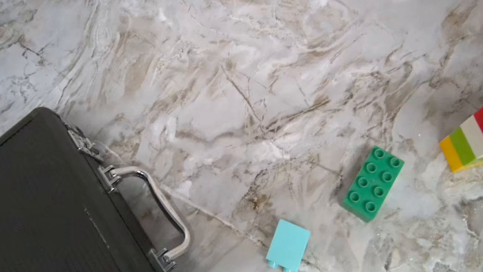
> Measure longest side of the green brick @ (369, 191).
0.067 metres
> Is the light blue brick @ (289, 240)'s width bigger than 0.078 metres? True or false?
false
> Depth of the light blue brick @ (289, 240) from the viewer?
0.271 metres
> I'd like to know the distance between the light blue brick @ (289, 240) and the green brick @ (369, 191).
0.088 metres
